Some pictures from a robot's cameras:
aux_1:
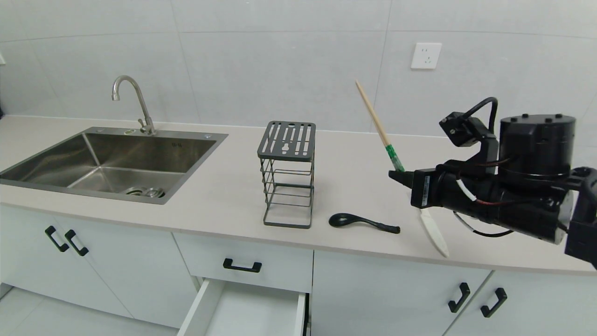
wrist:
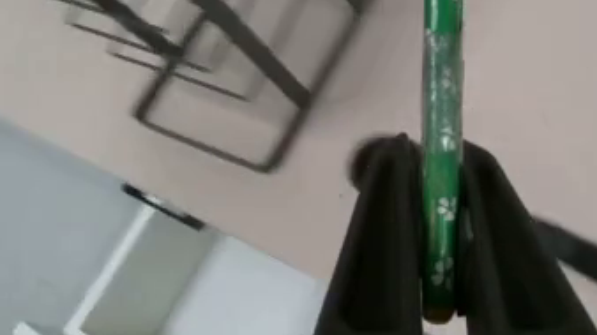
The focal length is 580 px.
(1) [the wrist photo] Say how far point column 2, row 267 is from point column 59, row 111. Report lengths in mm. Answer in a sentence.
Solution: The straight-line distance between point column 2, row 267 and point column 59, row 111 is 1178 mm.
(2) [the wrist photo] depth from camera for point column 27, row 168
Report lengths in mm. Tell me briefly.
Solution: The depth of point column 27, row 168 is 1506 mm.
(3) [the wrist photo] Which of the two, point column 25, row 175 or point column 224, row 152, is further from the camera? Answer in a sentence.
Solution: Between point column 25, row 175 and point column 224, row 152, the greater distance from the camera belongs to point column 25, row 175.
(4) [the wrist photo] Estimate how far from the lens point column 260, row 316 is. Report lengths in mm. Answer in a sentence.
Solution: Point column 260, row 316 appears at a camera distance of 758 mm.
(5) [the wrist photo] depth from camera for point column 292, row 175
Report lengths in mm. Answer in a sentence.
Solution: Point column 292, row 175 has a depth from the camera of 345 mm.
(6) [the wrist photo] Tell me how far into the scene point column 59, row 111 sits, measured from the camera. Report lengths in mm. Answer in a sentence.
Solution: The picture puts point column 59, row 111 at a depth of 444 mm.
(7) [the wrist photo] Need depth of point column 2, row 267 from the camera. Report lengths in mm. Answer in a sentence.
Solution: Relative to the camera, point column 2, row 267 sits at a depth of 1467 mm.
